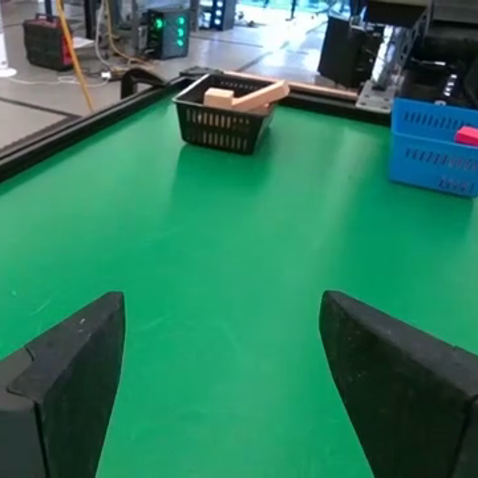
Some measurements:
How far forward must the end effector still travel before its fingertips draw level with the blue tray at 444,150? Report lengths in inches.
Around 13.3 inches to go.
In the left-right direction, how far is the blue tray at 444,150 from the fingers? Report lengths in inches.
It's 9.9 inches right.
